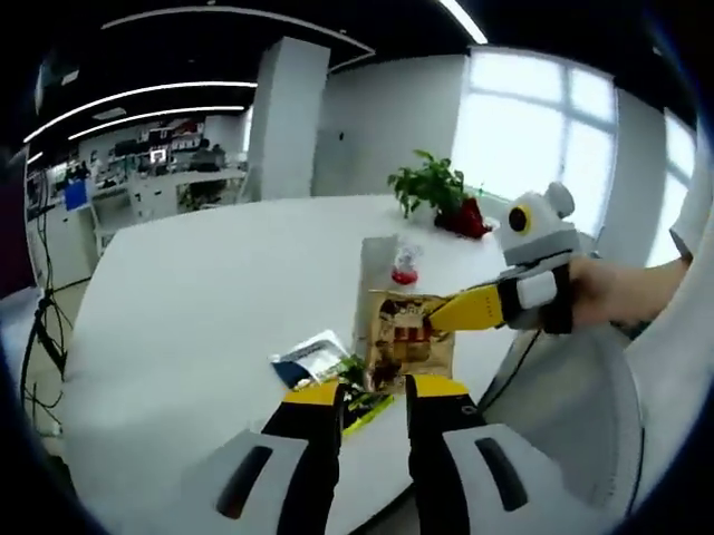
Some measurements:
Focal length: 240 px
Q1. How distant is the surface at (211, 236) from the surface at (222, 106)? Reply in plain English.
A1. Taking depth into account, the surface at (222, 106) and the surface at (211, 236) are 593.4 cm apart.

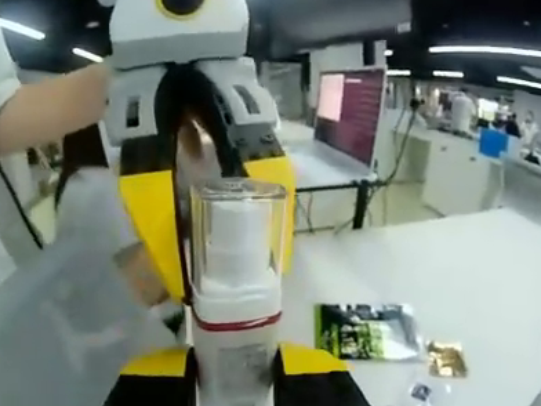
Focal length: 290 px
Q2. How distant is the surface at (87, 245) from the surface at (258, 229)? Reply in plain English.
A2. Taking depth into account, the surface at (258, 229) and the surface at (87, 245) are 24.0 cm apart.

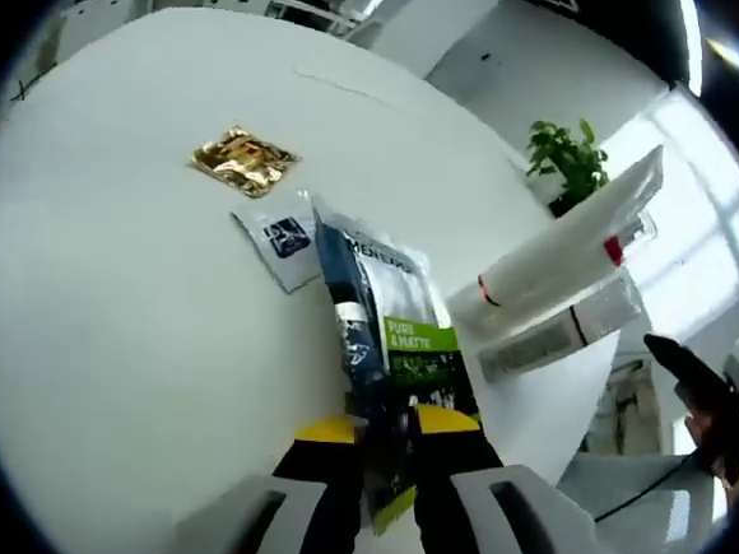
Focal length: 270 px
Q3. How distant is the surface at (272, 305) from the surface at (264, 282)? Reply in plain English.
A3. Taking depth into account, the surface at (264, 282) and the surface at (272, 305) are 1.4 cm apart.

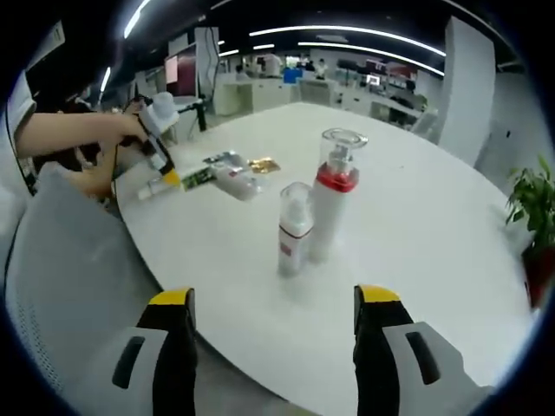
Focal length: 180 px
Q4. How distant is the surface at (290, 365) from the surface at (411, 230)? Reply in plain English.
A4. Taking depth into account, the surface at (411, 230) and the surface at (290, 365) are 30.2 cm apart.

